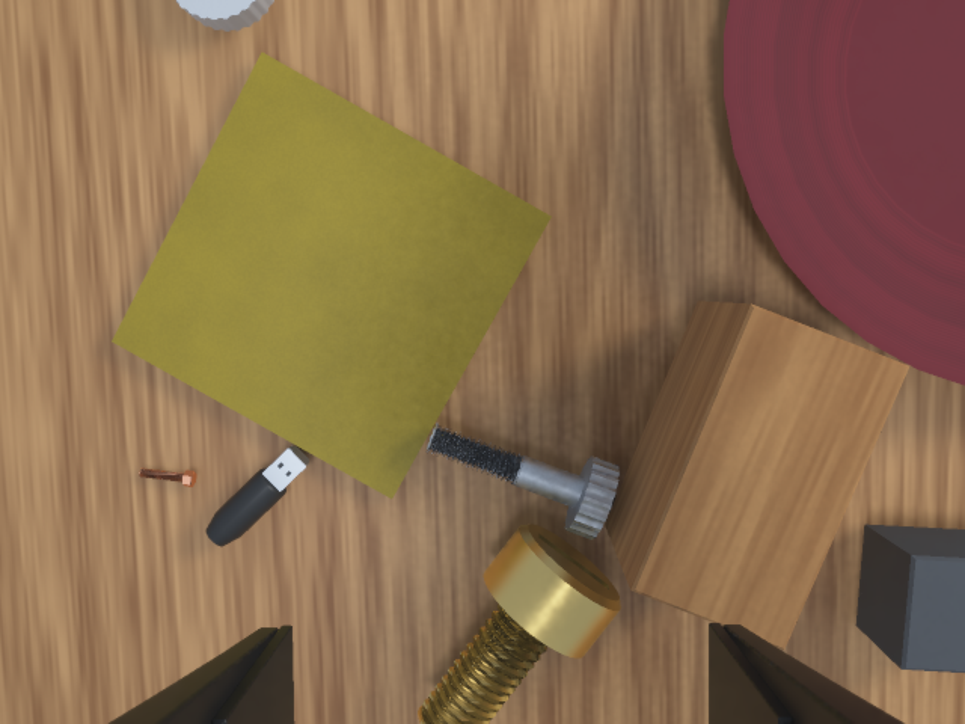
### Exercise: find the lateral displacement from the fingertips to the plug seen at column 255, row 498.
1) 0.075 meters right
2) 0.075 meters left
2

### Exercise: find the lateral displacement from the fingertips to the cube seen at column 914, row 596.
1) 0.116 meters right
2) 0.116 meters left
1

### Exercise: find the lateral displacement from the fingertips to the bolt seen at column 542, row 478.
0.013 meters right

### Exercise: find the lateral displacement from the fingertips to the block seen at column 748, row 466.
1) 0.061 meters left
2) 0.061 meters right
2

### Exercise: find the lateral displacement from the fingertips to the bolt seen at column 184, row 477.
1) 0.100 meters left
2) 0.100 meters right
1

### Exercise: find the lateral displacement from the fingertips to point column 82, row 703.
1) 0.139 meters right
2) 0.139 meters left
2

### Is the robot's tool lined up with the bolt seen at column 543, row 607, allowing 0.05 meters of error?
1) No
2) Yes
2

